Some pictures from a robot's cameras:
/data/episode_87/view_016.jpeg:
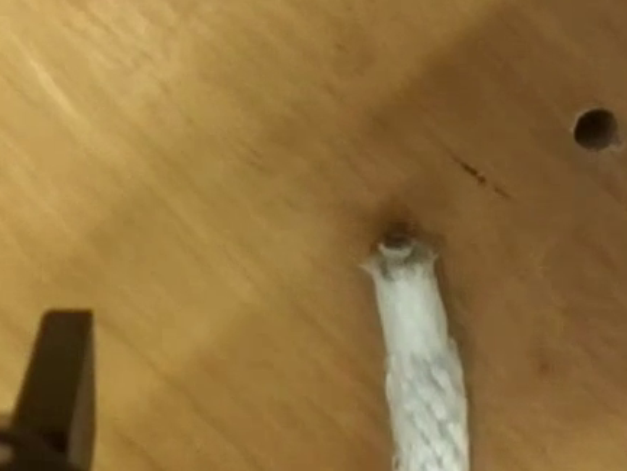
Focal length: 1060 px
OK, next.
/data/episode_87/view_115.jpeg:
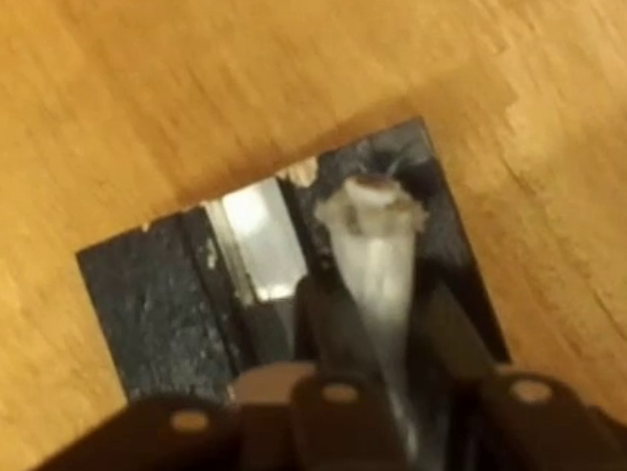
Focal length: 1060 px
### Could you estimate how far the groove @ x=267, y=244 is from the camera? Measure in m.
Maybe 0.192 metres.

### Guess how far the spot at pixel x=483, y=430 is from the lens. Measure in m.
The camera is 0.130 metres from the spot at pixel x=483, y=430.

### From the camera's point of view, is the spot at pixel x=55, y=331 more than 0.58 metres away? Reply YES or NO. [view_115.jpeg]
NO.

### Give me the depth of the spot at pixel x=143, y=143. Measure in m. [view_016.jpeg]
Its depth is about 0.241 metres.

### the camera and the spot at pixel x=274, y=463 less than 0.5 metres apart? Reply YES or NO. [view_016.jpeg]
YES.

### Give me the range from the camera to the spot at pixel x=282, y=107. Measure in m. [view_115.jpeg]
Estimated at 0.245 metres.

